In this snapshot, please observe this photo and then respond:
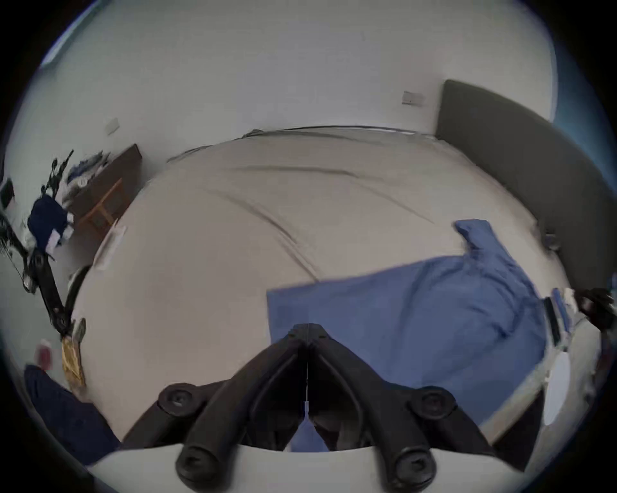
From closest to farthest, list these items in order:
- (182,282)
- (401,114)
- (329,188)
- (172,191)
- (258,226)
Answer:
1. (182,282)
2. (258,226)
3. (329,188)
4. (172,191)
5. (401,114)

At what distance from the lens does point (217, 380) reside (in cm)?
22.5

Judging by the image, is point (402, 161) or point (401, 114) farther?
point (401, 114)

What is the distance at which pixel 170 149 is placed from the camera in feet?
3.078

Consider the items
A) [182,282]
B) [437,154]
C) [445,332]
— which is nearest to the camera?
[445,332]

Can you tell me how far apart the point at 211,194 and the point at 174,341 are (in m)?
0.477

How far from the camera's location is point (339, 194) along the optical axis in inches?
19.81

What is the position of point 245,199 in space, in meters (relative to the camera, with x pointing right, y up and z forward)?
(-0.194, 0.147, 0.522)

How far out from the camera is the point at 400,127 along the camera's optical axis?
40.29 inches

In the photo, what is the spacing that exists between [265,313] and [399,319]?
0.233m

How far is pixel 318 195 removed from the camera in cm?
50.4

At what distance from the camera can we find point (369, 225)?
0.421 meters

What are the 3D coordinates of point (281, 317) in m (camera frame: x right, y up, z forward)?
(-0.047, -0.120, 0.296)

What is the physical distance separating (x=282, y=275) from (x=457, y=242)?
44.0cm

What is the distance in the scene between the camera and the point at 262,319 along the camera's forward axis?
0.970 ft

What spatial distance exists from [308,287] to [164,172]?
1110mm

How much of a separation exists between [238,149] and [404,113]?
3.688 ft

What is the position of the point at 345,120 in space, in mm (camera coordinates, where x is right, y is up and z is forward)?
(240, 836, 997)

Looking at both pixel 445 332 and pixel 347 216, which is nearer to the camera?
pixel 445 332

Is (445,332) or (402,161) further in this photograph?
(402,161)

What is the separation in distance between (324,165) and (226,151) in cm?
59.1

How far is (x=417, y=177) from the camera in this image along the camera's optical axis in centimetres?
56.9

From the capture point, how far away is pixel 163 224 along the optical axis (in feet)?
1.595
